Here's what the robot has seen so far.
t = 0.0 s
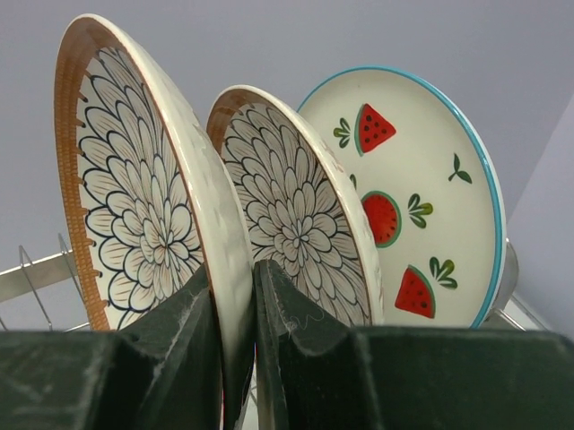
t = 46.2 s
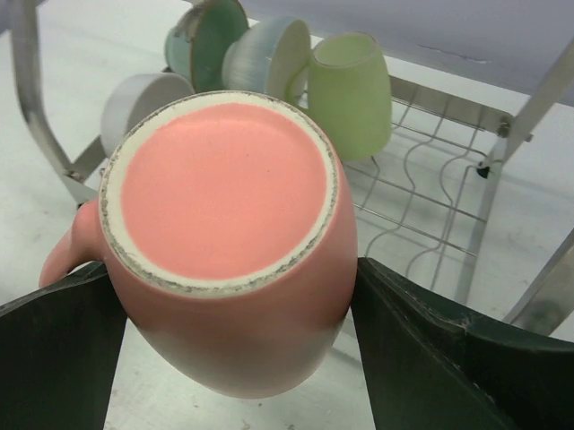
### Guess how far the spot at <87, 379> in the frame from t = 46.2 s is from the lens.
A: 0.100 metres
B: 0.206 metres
A

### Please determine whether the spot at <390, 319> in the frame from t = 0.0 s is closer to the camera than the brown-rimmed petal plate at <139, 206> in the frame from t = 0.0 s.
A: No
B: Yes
A

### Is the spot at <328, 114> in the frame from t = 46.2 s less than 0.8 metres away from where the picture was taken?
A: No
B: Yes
B

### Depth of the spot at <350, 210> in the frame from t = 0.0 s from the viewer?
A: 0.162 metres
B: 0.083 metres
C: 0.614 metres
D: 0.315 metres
A

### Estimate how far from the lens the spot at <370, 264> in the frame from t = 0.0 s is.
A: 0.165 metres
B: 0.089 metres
A

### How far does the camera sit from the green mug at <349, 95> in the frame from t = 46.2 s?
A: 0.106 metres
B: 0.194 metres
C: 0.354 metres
C

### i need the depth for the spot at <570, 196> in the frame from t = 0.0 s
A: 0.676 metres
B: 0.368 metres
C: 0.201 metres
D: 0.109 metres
A

